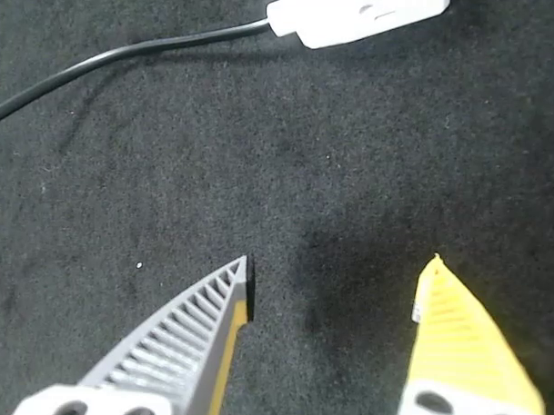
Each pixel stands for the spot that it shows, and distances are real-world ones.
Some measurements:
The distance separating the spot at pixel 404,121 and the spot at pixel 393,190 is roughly 2.3 centimeters.
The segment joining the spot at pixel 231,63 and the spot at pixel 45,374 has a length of 15.2 centimeters.
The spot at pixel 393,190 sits 13.6 centimeters from the camera.
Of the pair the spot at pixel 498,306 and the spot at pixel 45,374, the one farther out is the spot at pixel 45,374.
